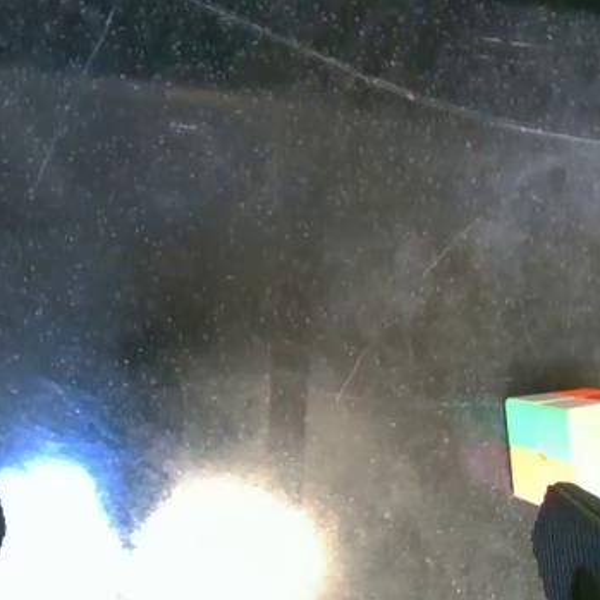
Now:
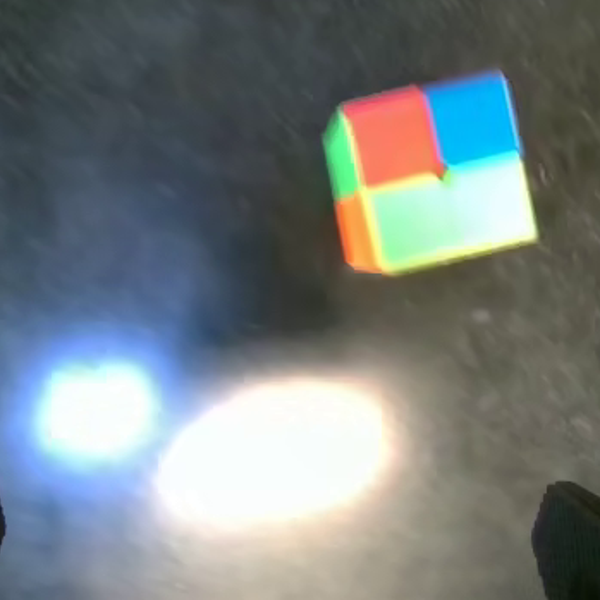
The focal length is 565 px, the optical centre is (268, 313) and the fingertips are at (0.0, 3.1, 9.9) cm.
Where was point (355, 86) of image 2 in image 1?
[527, 361]
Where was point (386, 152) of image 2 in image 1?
[590, 437]
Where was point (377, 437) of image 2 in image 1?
out of view
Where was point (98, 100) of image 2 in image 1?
[353, 349]
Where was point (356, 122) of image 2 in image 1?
[572, 412]
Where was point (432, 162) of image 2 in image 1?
out of view
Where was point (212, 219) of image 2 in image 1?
[423, 447]
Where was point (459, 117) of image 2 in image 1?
out of view
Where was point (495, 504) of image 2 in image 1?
out of view
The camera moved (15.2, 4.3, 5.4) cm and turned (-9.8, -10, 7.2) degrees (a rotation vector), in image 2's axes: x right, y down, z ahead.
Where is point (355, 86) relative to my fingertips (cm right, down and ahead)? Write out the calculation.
In image 1: (527, 361)
Lens distortion: small
With the camera's turn undone = (527, 361) rotated by (9.8, 10, -7.2) degrees = (658, 221)
Shift in x = 658 - 355 = 303 px
Pixels from centre = 658 - 268 = 390 px
Depth = (focal length * move right - pixels from centre * move ahead) / shift = (565 * 15.2 - 390 * 5.4) / 303 = (8588 - 2106) / 303 = 6482 / 303 = 21.4 cm
Right of the camera = (x - centre x) * depth / focal length = (355 - 268) * 21.4 / 565 = 3.3 cm
Down from the camera = (y - centre y) * depth / focal length = (86 - 313) * 21.4 / 565 = -8.6 cm
From the fingertips = (right, down, depth) - fingertips = (3.3, -8.6, 21.4) - (0.0, 3.1, 9.9) = (3.3, -11.7, 11.5) cm
Would the fingertips close on that exact spot? no
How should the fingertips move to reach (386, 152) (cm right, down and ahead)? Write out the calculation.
In image 1: (590, 437)
Lens distortion: small
With the camera's turn undone = (590, 437) rotated by (9.8, 10, -7.2) degrees = (738, 296)
Shift in x = 738 - 386 = 352 px
Pixels from centre = 738 - 268 = 470 px
Depth = (focal length * move right - pixels from centre * move ahead) / shift = (565 * 15.2 - 470 * 5.4) / 352 = (8588 - 2538) / 352 = 6050 / 352 = 17.2 cm
Right of the camera = (x - centre x) * depth / focal length = (386 - 268) * 17.2 / 565 = 3.6 cm
Down from the camera = (y - centre y) * depth / focal length = (152 - 313) * 17.2 / 565 = -4.9 cm
From the fingertips = (right, down, depth) - fingertips = (3.6, -4.9, 17.2) - (0.0, 3.1, 9.9) = (3.6, -8.0, 7.3) cm
Would the fingertips close on that exact spot? no
